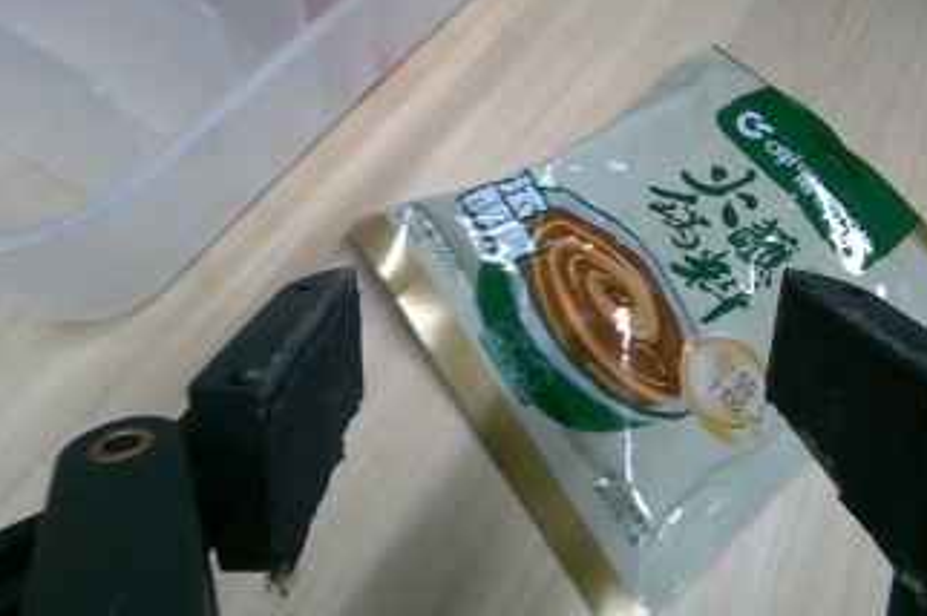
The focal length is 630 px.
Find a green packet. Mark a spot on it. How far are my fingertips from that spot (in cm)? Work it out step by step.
Where the fingertips would meet: pixel (565, 312), depth ≈ 11.4 cm
Green packet: pixel (582, 274), depth ≈ 16.8 cm
Forward = object depth − fingertip depth = 16.8 − 11.4 = 5.4 cm
Right of the fingertips ≈ 0.9 cm
Down from the fingertips ≈ -0.6 cm
Distance = √(forward² + right² + down²) = √(5.4² + 0.9² + (-0.6)²) = 5.5 cm
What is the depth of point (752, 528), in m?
0.16
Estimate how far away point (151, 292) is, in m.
0.15
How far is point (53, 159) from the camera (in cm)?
16.0
